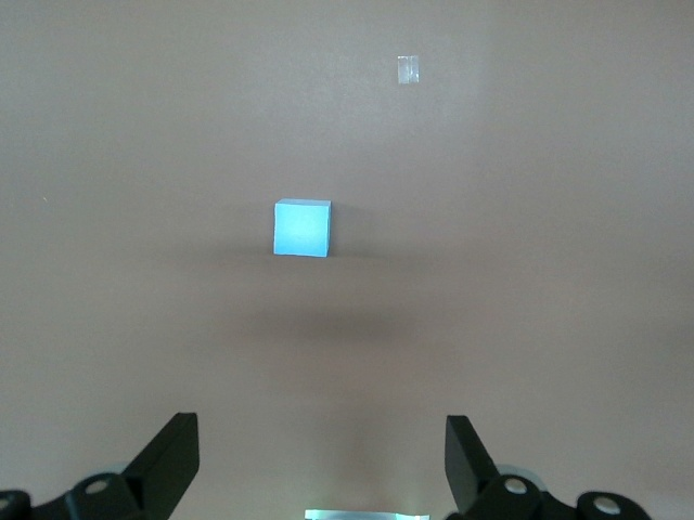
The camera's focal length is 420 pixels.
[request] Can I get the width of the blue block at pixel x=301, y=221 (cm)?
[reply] About 6.4 cm
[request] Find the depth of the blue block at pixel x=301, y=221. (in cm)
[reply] About 49.5 cm
